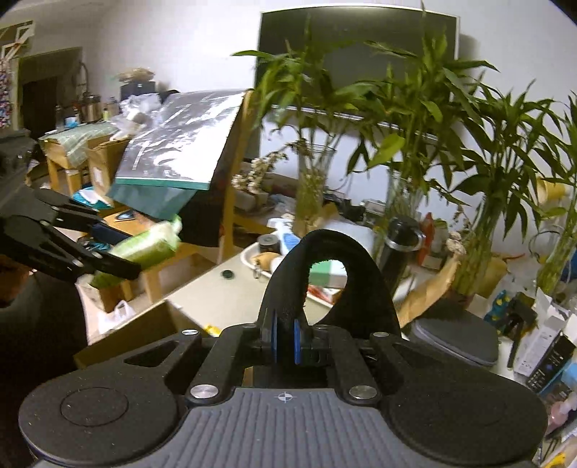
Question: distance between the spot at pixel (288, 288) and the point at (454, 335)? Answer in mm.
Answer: 486

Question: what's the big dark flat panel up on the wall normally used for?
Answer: showing video

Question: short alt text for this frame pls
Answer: Robot arm in a cluttered room

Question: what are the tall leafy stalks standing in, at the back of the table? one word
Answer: vases

